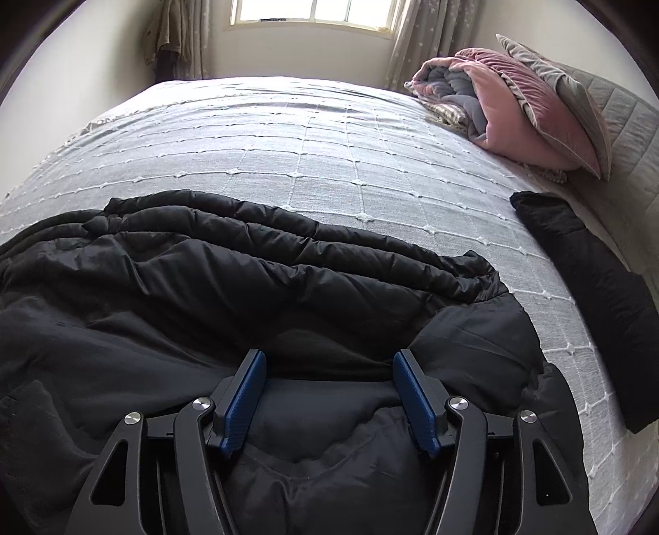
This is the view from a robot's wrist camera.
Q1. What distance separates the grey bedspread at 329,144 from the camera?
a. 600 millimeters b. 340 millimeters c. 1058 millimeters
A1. b

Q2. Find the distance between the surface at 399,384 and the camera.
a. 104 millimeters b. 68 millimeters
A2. a

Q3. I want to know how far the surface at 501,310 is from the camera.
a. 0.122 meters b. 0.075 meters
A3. a

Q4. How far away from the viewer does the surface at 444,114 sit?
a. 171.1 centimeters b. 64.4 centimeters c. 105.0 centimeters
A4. b

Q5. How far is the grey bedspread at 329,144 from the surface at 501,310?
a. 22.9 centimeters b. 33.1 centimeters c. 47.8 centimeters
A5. b

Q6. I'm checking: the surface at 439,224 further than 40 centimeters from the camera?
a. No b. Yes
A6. a

